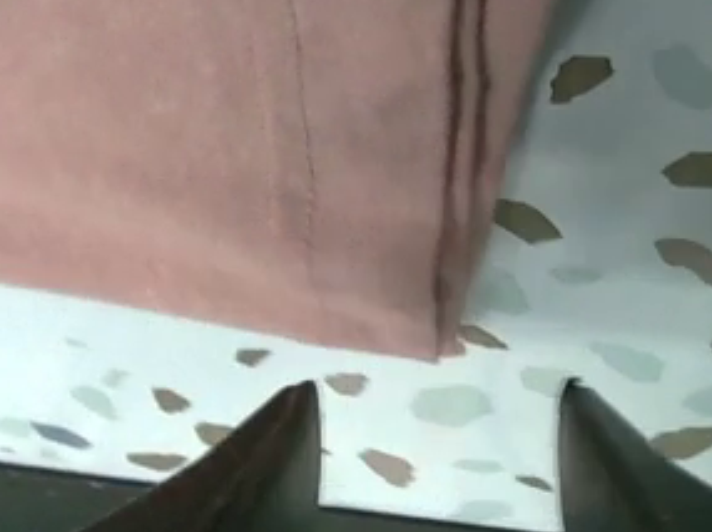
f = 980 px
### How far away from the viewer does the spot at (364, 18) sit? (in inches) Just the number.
4.8

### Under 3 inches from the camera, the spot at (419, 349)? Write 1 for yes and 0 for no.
0

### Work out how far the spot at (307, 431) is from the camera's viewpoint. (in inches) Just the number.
5.0

